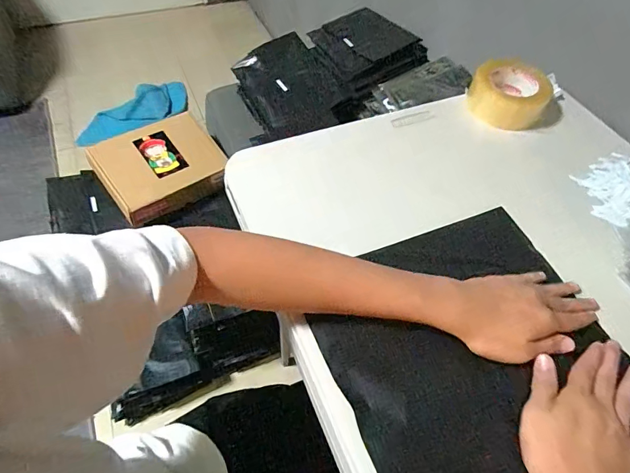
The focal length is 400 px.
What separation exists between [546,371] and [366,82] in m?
0.839

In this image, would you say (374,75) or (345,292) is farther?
(374,75)

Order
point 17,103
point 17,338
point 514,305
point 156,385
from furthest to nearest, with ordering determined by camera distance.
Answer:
point 17,103, point 156,385, point 514,305, point 17,338

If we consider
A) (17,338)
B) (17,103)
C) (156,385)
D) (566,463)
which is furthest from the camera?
(17,103)

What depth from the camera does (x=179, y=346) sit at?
0.958m

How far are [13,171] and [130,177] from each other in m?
0.900

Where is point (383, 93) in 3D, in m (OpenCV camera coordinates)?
(0.162, -0.337, 0.932)

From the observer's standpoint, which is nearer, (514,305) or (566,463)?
(566,463)

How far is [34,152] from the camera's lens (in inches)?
63.43

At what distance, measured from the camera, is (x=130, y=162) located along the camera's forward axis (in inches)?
37.58

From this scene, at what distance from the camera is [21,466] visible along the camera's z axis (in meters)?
0.248

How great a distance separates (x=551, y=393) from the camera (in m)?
0.359

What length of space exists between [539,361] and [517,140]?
349 mm

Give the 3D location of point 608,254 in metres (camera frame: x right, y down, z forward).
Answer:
(0.366, 0.022, 0.486)

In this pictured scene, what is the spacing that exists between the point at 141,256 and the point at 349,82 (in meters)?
0.885

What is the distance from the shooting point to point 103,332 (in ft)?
0.931

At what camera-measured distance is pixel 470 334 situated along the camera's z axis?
1.245ft

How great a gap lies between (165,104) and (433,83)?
124.9cm

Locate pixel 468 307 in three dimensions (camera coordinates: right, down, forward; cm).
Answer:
(14.3, 6.6, 36.9)

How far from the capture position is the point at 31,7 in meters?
1.956

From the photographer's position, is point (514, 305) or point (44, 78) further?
point (44, 78)

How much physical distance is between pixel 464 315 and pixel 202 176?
76.8 centimetres

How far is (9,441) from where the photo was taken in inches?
9.55
